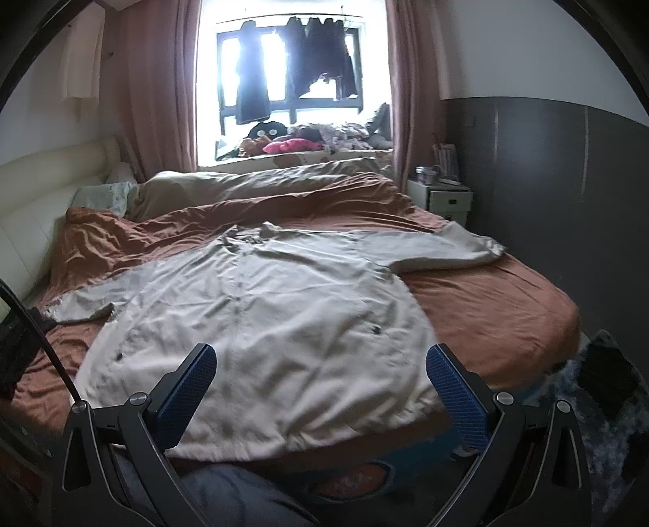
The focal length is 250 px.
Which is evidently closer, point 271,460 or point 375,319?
point 271,460

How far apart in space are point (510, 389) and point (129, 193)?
156.3 cm

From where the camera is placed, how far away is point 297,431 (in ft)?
0.78

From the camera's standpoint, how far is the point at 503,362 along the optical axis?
0.985ft

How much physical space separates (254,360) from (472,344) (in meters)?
0.33

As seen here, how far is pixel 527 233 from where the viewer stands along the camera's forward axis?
4.042ft

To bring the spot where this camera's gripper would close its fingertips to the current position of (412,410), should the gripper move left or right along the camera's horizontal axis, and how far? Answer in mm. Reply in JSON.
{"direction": "right", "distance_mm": 103}

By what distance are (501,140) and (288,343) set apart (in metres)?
1.85

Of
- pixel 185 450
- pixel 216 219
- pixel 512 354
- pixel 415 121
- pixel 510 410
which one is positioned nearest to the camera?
pixel 510 410

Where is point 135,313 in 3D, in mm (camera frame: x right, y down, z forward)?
(-400, 90, 434)

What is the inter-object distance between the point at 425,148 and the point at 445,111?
0.47m

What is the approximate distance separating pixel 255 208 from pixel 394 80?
147.4cm

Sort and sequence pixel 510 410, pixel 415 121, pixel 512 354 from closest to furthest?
pixel 510 410 < pixel 512 354 < pixel 415 121

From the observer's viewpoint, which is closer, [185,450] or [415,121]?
[185,450]

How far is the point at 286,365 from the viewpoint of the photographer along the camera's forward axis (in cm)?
32.0

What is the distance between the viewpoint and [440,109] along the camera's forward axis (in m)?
1.57

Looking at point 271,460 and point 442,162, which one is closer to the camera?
point 271,460

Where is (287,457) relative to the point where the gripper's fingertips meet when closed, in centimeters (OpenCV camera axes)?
(-3.8, 16.7, 9.2)

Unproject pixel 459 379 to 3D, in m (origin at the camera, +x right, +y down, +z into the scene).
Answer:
(0.052, 0.041, 0.080)

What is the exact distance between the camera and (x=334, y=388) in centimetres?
28.4

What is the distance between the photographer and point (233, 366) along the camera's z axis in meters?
0.32

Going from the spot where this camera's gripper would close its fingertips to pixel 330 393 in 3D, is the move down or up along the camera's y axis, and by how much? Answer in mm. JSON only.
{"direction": "down", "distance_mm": 108}

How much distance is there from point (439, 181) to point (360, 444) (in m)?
1.76

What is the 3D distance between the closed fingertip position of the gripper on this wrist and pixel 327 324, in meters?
0.26

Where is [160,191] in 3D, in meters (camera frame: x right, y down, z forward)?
(-0.806, -0.399, 1.040)

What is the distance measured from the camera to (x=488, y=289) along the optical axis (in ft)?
1.55

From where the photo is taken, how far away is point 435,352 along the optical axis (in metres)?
0.10
